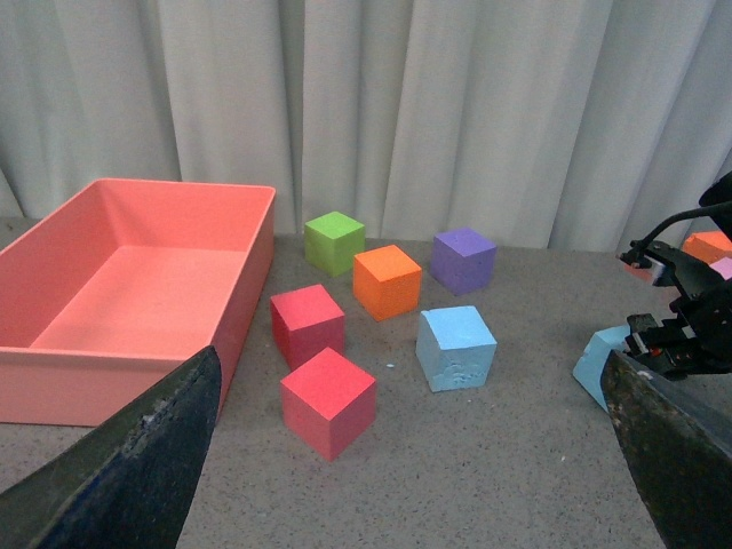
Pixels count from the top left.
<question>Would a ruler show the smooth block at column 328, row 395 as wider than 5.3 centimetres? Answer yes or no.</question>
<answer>yes</answer>
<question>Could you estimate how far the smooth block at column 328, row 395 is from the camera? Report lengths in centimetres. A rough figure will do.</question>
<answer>38 centimetres</answer>
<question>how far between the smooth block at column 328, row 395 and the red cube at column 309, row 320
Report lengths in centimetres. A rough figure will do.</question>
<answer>10 centimetres</answer>
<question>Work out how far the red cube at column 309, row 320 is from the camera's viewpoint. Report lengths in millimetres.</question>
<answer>454 millimetres</answer>
